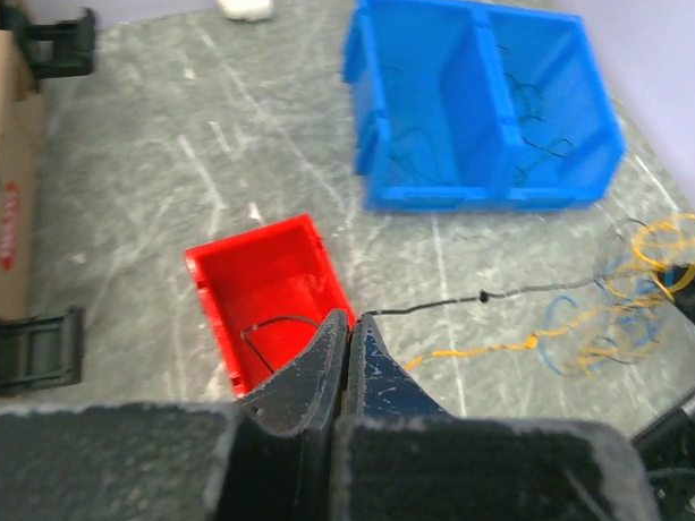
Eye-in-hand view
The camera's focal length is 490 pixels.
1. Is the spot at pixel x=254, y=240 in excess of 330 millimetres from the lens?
yes
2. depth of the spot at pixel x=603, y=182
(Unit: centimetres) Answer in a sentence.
The spot at pixel x=603, y=182 appears at a camera distance of 58.2 centimetres.
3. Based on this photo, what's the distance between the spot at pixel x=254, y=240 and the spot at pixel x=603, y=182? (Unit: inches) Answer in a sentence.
Going straight from the spot at pixel x=254, y=240 to the spot at pixel x=603, y=182 covers 16.7 inches.
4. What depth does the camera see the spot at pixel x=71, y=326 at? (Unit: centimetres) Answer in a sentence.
The spot at pixel x=71, y=326 appears at a camera distance of 32.9 centimetres.
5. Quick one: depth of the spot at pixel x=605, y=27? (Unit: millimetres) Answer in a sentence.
The distance from the camera to the spot at pixel x=605, y=27 is 767 millimetres.
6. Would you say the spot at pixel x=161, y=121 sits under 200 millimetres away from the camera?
no
